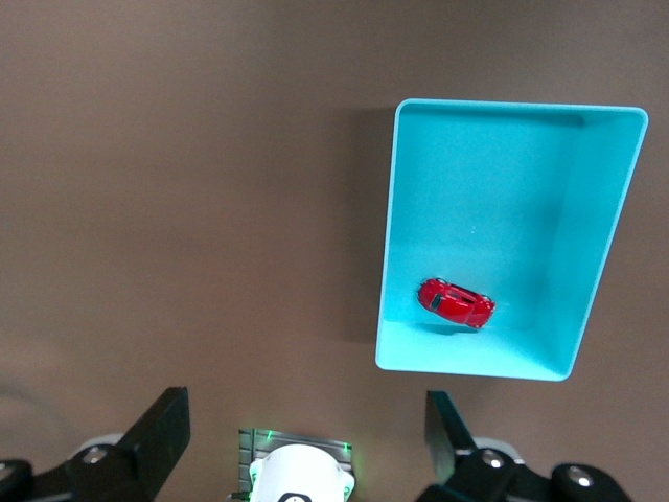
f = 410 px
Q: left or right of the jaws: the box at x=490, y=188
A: right
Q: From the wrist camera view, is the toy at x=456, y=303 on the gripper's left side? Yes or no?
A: no
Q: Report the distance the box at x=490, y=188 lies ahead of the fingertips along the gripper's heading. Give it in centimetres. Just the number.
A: 33.4
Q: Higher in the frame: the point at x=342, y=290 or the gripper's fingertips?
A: the point at x=342, y=290
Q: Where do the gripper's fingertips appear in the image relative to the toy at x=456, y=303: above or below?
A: below
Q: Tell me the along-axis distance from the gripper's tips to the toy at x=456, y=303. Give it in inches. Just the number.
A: 13.2
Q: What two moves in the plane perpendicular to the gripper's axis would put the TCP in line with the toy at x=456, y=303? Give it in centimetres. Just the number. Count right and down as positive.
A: [16.2, 4.3]
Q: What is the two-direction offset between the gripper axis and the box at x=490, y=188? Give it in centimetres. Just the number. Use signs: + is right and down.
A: [19.9, -9.9]
